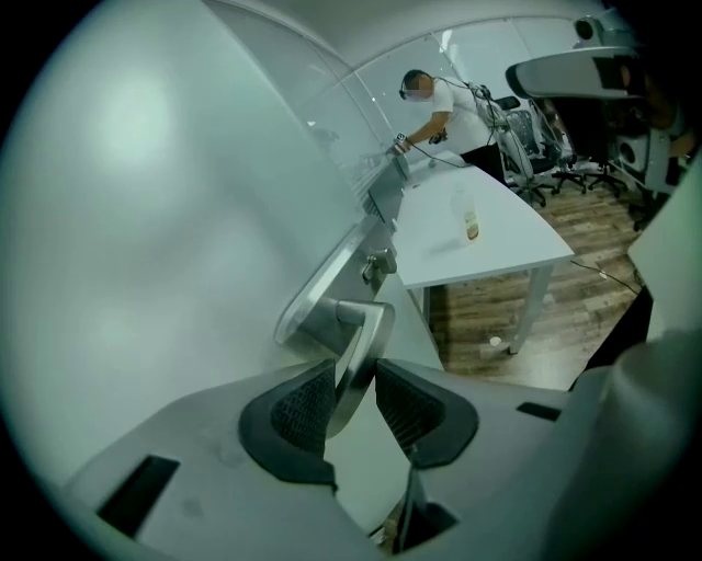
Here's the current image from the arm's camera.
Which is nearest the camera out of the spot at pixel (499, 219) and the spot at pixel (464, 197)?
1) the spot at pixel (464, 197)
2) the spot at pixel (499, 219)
1)
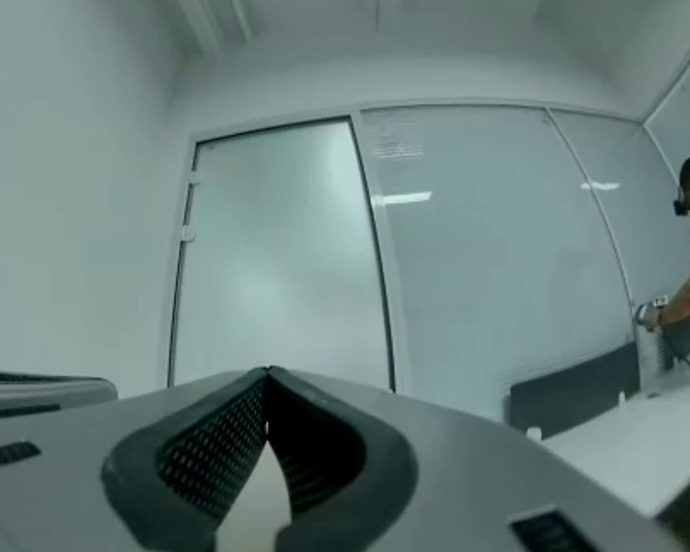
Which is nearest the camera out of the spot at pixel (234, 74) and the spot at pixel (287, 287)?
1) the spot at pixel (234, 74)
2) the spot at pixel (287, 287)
2)
